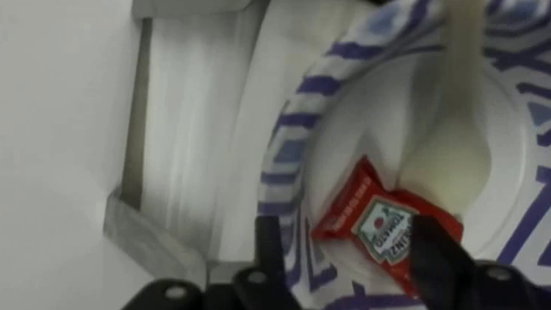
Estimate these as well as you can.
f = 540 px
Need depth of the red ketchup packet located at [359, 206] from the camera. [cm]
~20.6 centimeters
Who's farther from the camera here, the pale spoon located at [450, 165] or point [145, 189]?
Point [145, 189]
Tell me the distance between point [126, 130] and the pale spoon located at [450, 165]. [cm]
~16.6 centimeters
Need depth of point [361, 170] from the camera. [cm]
~20.6 centimeters
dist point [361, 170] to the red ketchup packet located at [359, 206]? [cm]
~1.4 centimeters
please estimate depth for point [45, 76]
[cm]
~25.4 centimeters
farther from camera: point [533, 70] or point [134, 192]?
Point [134, 192]
